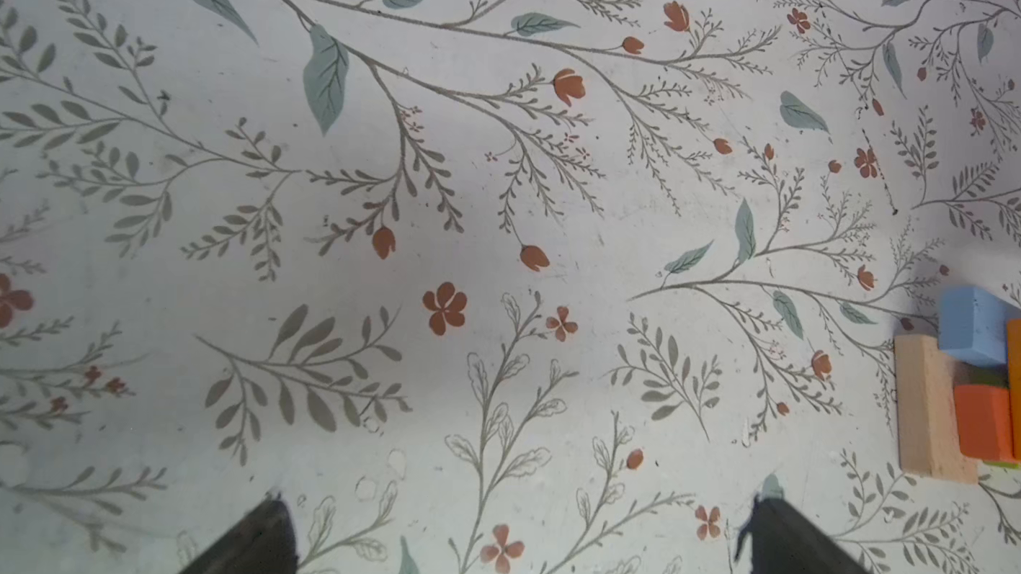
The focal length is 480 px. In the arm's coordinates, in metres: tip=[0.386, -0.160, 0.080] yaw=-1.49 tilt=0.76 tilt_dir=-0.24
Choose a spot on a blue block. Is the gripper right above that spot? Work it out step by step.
Blue block: at (974, 313)
Where the gripper would land: (458, 465)
Error right in the image ≈ 0.229 m
Error up in the image ≈ 0.053 m
Image right, in the arm's axes = (cos(yaw), sin(yaw)) = (cos(-1.49), sin(-1.49)) = (0.081, -0.997)
Image up, in the arm's axes = (-sin(yaw), cos(yaw)) = (0.997, 0.081)
Move = error right × image right + error up × image up = 0.229 × (0.081, -0.997) + 0.053 × (0.997, 0.081) = (0.071, -0.224) m
New position = tip + move = (0.386, -0.160) + (0.071, -0.224) = (0.457, -0.384) m
Length of the move = √(0.071² + (-0.224)²) = 0.235 m
Lined up (within 0.02 m)? 0.235 ≥ 0.02, so no
